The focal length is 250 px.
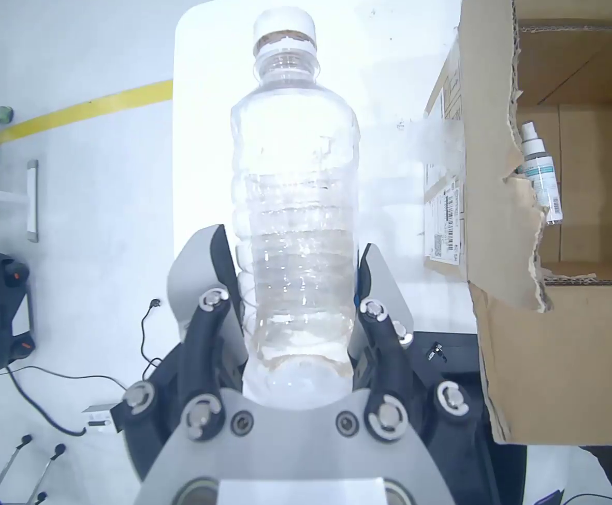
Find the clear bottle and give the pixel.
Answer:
(295,170)

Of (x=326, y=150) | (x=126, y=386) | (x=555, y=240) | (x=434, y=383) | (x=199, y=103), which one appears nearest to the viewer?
(x=434, y=383)

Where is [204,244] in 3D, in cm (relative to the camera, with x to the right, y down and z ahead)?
(-4.4, -0.4, 10.6)

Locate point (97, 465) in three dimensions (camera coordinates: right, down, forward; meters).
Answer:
(-1.156, 1.188, 1.214)

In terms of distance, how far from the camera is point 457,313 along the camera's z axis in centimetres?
36.9

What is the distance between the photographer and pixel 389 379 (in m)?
0.070

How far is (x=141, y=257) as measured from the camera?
3.759ft

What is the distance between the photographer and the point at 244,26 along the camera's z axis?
409mm

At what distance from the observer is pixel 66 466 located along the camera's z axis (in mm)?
1254

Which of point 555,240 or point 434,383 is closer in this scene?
point 434,383

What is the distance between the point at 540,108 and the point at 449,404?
0.469m

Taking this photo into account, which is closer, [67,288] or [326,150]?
[326,150]

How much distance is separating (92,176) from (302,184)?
1616mm

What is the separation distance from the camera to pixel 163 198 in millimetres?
1135

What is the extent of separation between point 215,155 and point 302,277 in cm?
41.5

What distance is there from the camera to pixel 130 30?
120.4 cm

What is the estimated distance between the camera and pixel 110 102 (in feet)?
3.921
